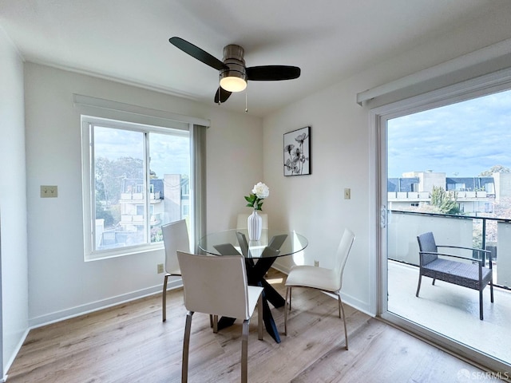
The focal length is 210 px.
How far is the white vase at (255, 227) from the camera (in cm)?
218.2
